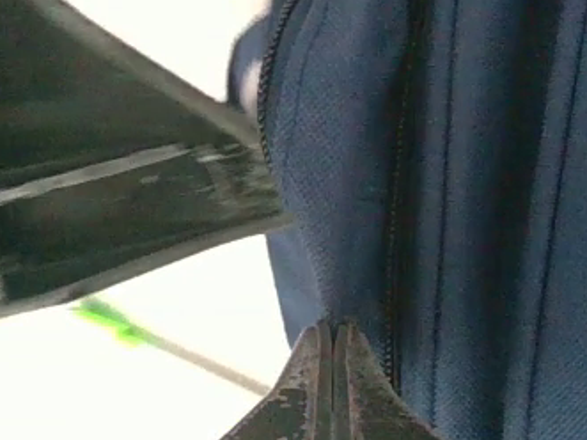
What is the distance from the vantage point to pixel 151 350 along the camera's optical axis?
1.020ft

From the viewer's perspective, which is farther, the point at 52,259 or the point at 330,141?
the point at 330,141

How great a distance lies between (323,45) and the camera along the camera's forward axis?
0.687 feet

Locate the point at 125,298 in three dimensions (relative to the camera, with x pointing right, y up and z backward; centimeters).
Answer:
(-6.9, -3.3, -32.2)

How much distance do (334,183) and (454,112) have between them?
0.037 meters

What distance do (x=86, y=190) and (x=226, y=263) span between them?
0.460 ft

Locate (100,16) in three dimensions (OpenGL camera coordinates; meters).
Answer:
(-0.079, 0.083, -0.322)

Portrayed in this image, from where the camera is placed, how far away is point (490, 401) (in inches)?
7.72

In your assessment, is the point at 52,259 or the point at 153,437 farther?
the point at 153,437

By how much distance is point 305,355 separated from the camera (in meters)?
0.124

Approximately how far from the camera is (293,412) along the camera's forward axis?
3.87 inches

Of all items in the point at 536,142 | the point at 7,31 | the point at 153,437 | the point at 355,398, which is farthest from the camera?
the point at 153,437

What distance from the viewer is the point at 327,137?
0.207m

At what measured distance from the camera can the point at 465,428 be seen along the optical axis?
197mm

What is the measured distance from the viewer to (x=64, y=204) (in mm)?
158

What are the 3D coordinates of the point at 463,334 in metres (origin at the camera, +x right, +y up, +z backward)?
(0.045, -0.030, -0.198)

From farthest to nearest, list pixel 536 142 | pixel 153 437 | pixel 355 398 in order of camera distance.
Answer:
pixel 153 437 → pixel 536 142 → pixel 355 398

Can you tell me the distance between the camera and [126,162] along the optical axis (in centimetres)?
16.3

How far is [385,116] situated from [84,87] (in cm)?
8.4

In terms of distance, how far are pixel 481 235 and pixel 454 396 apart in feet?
0.142

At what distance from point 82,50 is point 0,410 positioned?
259 mm

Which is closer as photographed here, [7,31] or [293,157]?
[7,31]

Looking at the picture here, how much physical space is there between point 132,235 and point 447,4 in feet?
0.332
